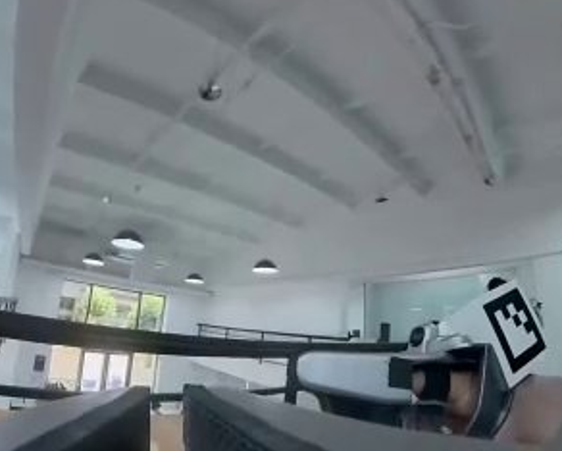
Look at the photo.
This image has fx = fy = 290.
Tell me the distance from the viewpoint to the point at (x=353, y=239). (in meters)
6.635m.

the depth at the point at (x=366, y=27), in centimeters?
267.7cm from the camera.

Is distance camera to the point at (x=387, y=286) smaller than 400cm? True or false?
False

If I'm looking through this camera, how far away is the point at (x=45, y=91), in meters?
Roughly 1.178m.

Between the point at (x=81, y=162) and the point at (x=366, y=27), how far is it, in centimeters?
About 466.5cm apart.

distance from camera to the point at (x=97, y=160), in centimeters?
Looks like 427.7cm.

